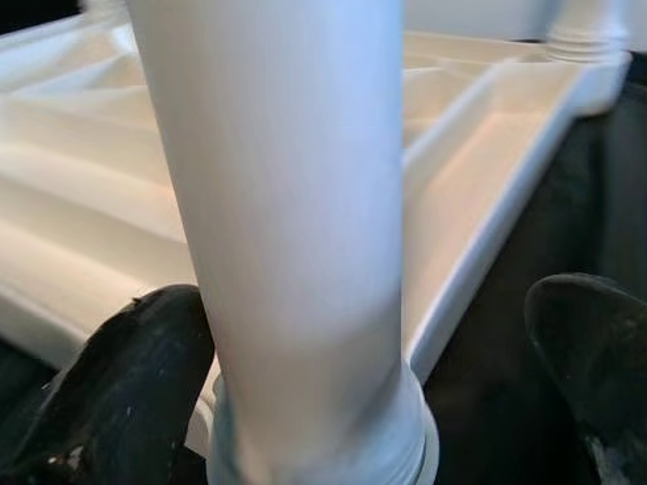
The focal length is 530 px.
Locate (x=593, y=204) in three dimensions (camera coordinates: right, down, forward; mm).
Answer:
(124, -17, 241)

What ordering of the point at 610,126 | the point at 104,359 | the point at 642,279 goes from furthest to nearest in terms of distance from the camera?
the point at 610,126 > the point at 642,279 > the point at 104,359

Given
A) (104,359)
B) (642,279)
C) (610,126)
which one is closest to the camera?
(104,359)

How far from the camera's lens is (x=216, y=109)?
65 mm

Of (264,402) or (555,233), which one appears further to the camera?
(555,233)

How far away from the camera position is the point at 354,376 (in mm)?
85

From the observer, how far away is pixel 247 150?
67 mm

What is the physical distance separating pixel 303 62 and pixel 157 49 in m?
0.017

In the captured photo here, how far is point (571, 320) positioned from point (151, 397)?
0.065 m

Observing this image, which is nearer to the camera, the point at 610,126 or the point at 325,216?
the point at 325,216

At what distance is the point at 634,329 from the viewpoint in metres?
0.074

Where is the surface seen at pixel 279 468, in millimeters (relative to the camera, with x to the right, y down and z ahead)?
(-7, 39, 91)

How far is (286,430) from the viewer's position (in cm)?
8.8

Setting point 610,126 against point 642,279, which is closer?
point 642,279

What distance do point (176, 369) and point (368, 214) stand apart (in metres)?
0.035

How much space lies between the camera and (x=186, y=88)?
0.211 ft

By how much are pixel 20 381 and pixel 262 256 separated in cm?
11.7

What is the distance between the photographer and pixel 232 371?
8.7 centimetres

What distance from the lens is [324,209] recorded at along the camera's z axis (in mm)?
71

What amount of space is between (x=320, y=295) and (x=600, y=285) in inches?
1.76

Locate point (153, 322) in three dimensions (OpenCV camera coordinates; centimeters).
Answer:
(-2.4, 1.1, 7.6)

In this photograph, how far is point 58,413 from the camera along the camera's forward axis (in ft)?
0.204
